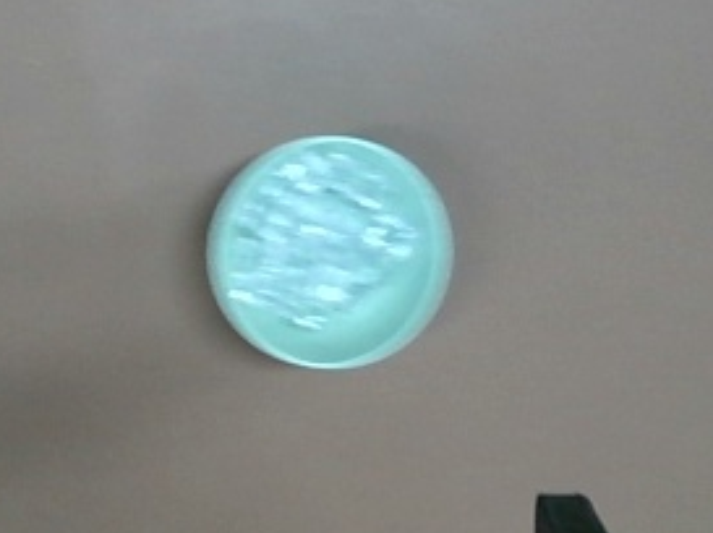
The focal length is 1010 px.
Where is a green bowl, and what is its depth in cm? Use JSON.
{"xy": [385, 197], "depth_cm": 61.0}
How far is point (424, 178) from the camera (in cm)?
58.5
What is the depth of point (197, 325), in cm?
62.6
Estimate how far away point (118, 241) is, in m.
0.616
